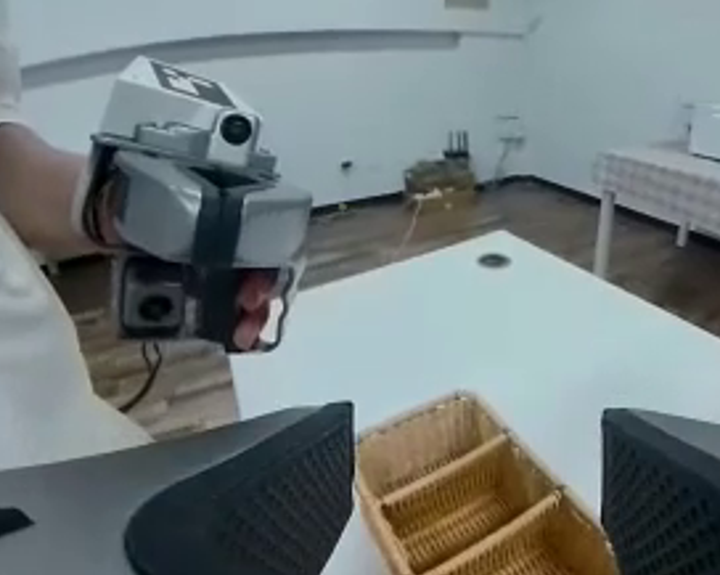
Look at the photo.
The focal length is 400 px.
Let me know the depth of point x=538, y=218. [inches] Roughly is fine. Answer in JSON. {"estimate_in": 104}
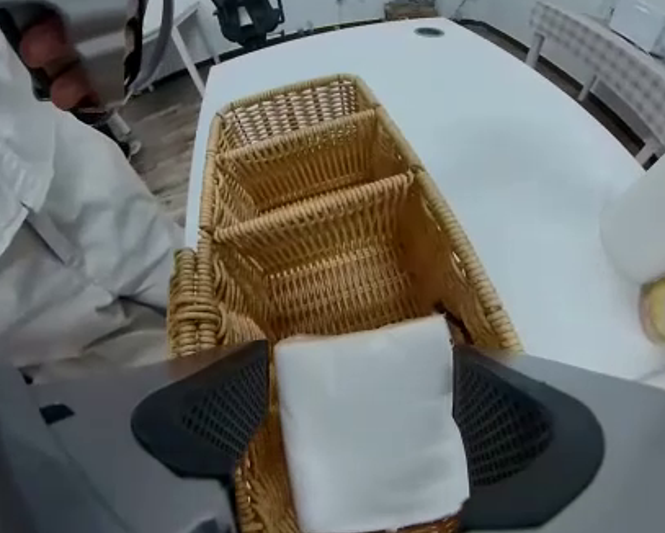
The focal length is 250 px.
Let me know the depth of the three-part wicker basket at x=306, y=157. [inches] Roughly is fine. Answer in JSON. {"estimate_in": 7}
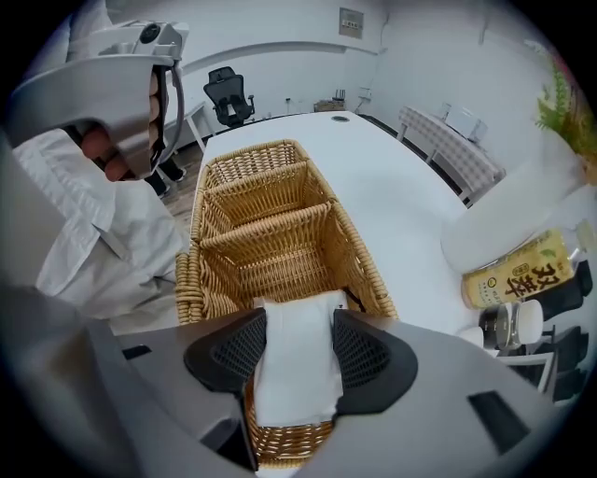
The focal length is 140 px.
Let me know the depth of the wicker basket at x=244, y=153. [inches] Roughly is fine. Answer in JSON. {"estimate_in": 6}
